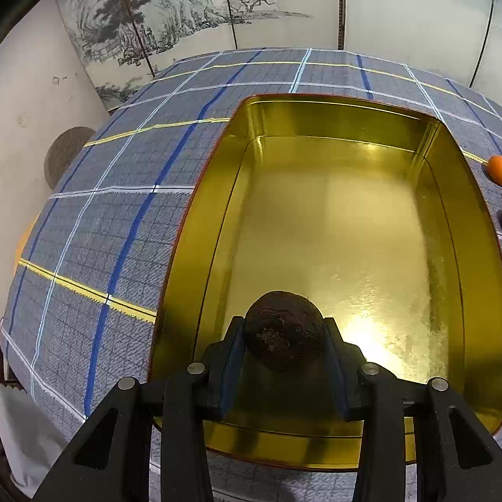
The estimated distance from the gold-lined tin at (474, 247) to the dark brown round fruit at (285, 328) is 13.4 cm.
The distance from the camera to the gold-lined tin is 12.0 cm.
Width-wise, the dark brown round fruit comes in at 3.8 cm.
Seen from the camera, the dark brown round fruit lies at a depth of 10.2 cm.
